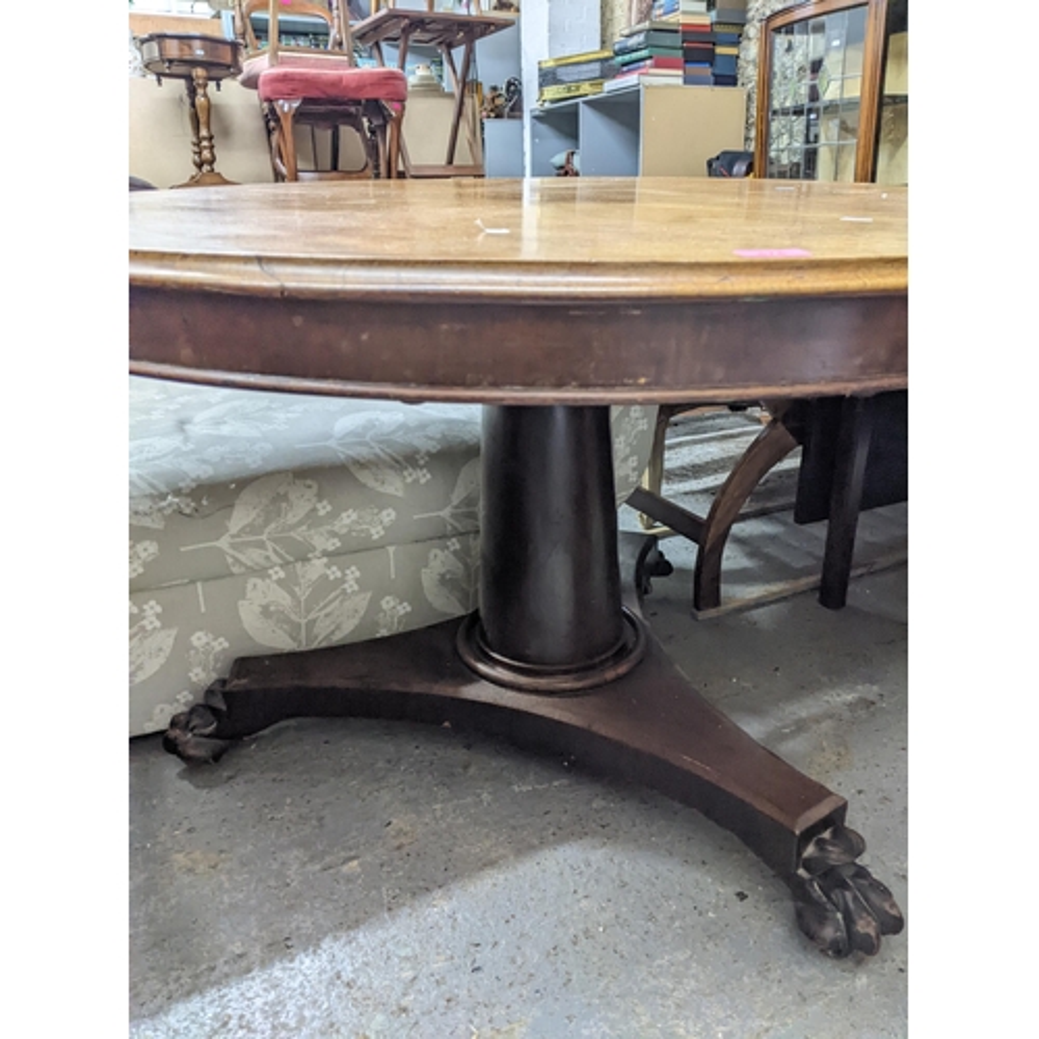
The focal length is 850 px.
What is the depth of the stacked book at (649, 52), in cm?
284.0
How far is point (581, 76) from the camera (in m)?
3.33
